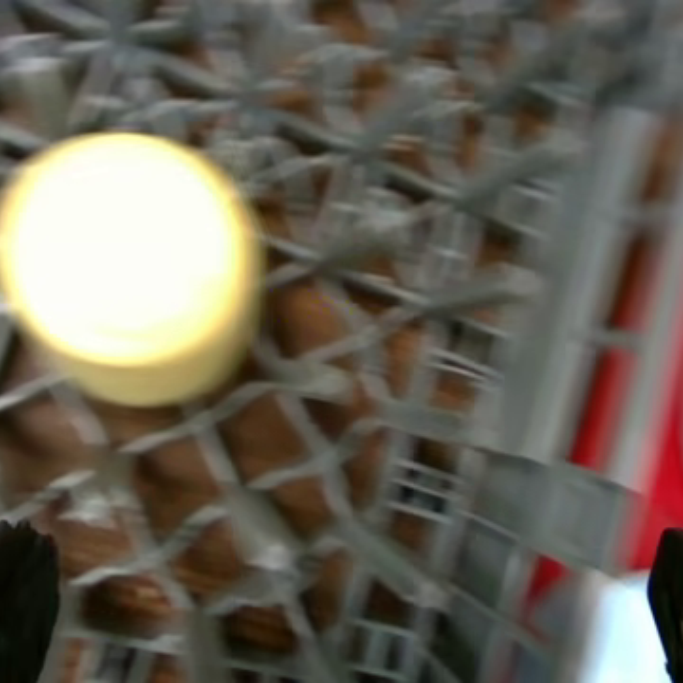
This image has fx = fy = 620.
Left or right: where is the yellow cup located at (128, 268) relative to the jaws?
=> left
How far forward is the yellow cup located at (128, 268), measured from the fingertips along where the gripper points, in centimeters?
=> about 6.5 centimeters
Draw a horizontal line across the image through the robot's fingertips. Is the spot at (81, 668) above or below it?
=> below
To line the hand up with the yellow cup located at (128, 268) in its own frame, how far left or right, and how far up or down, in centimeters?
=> left: 5.2 centimeters, then up: 2.5 centimeters
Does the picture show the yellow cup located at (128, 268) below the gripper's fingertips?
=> no
